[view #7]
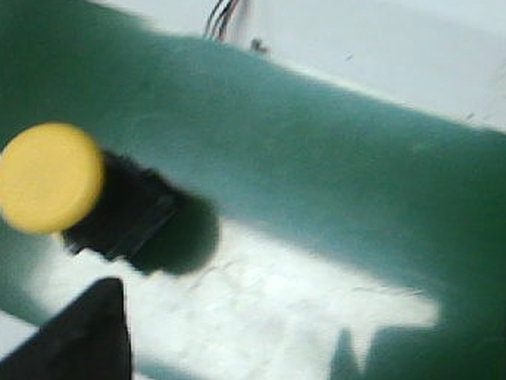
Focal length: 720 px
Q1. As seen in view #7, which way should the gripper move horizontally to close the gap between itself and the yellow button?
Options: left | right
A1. left

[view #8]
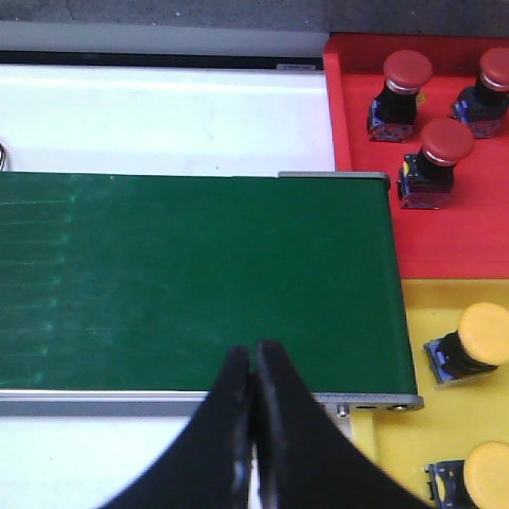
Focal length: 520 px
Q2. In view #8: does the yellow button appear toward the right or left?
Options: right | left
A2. right

